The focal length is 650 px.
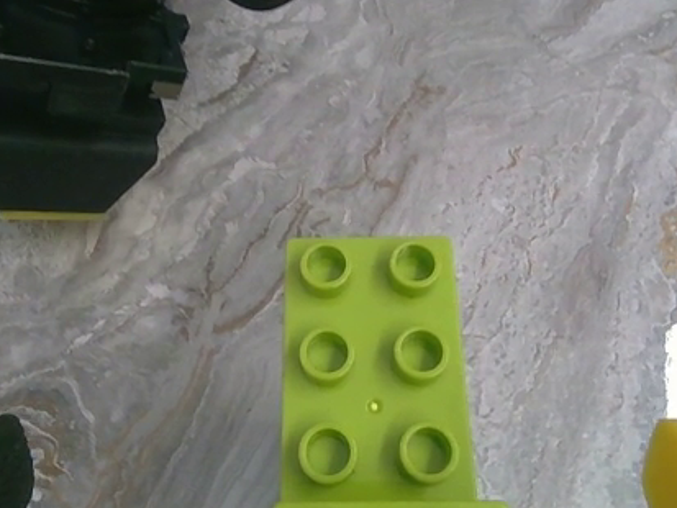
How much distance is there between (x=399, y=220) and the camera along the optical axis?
24.9 centimetres

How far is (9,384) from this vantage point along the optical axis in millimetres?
223

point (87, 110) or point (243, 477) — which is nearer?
point (87, 110)

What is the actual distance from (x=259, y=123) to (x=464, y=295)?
11.2cm

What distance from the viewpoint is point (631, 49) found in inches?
11.21

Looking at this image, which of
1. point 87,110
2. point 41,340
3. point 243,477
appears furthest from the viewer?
point 41,340

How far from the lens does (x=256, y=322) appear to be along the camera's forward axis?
231 millimetres

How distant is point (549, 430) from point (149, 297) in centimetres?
14.6

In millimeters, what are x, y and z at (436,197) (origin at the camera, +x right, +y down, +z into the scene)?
(38, -22, 253)

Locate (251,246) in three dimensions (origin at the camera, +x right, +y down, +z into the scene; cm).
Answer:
(-3.3, -0.3, 24.5)

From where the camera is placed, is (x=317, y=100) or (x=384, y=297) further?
(x=317, y=100)

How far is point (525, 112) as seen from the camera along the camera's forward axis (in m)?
0.27

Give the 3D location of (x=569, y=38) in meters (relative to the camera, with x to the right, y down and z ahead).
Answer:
(0.105, -0.098, 0.289)

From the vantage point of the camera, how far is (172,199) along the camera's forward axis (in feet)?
0.84

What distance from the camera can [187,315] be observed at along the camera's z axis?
0.23 meters

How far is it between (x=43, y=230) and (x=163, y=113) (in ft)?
0.27

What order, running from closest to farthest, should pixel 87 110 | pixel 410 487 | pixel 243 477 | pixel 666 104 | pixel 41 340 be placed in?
1. pixel 410 487
2. pixel 87 110
3. pixel 243 477
4. pixel 41 340
5. pixel 666 104

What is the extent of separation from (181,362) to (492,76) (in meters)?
0.18

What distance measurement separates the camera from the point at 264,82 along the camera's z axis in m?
0.28

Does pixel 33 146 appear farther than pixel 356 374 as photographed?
Yes

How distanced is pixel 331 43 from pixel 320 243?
0.20 metres

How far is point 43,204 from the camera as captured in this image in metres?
0.21

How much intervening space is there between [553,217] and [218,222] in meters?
0.13
